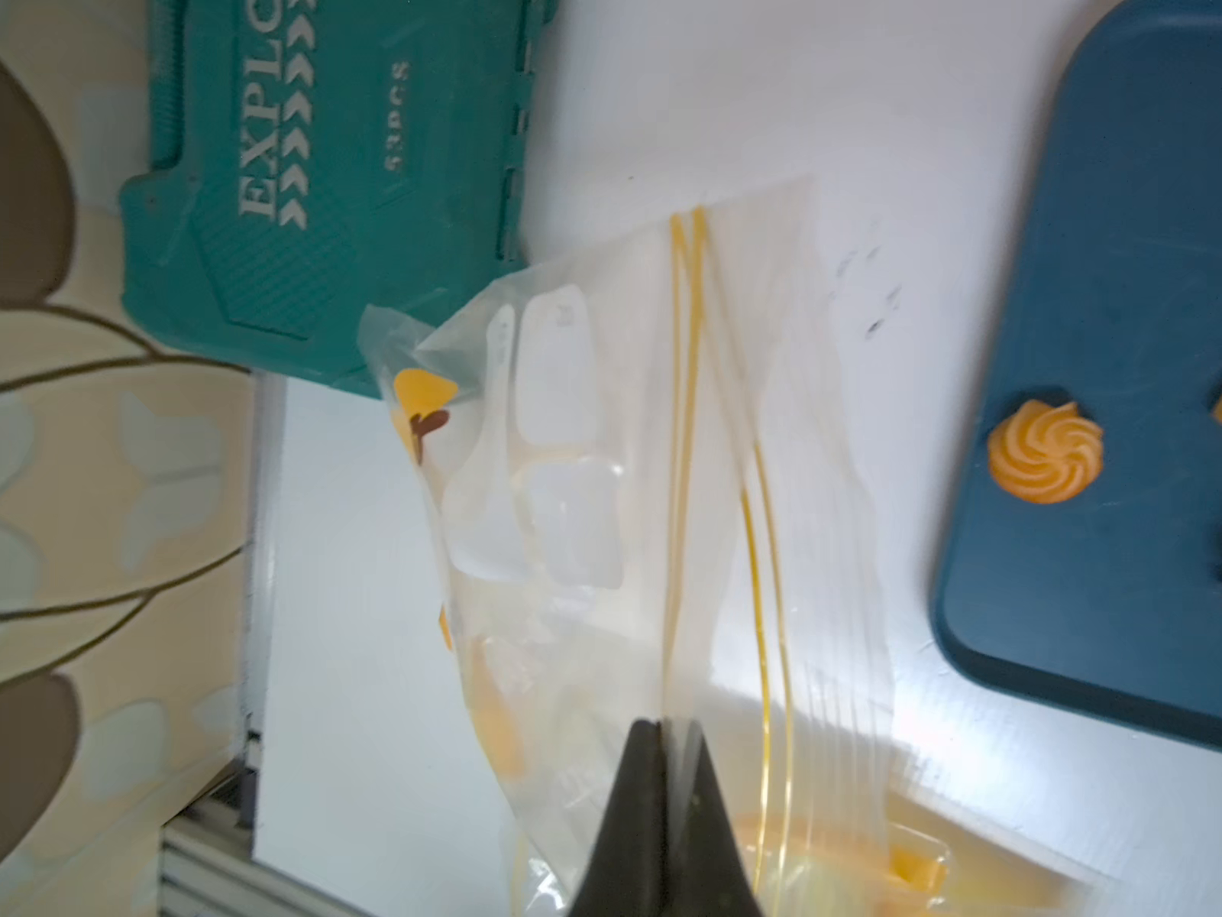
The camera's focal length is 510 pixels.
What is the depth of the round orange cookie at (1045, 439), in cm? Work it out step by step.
Physical size: about 3.9 cm
Opposite edges: (1045, 403), (1045, 503)
Apparent size = 503 - 403 = 100 px
Depth = focal length * physical size / apparent size = 510 * 3.9 / 100 = 19.9 cm
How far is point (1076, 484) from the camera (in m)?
0.210
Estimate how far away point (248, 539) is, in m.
0.371
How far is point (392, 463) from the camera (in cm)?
29.5
